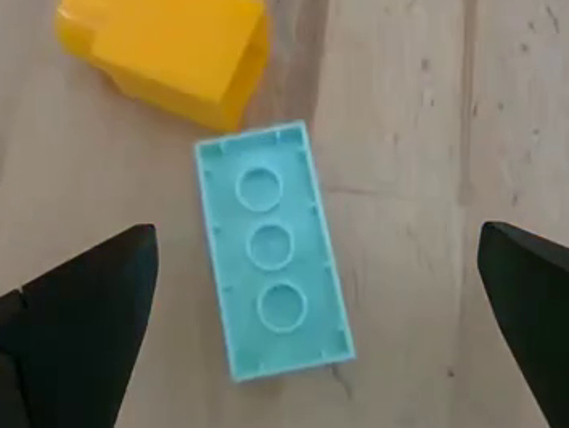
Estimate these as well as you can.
(1) In image pixel coordinates, with x growing rightward, does the yellow block near <171, 44> have a smaller x value than the teal block near <272, 253>?
Solution: yes
(2) If you cropped rows off the bottom of the photo one at a time, which of the teal block near <272, 253> or the yellow block near <171, 44> would disappear first?
Solution: the teal block
(3) Suppose the lens faces south horizontally: is the yellow block near <171, 44> more to the east or west of the image centre?
Solution: east
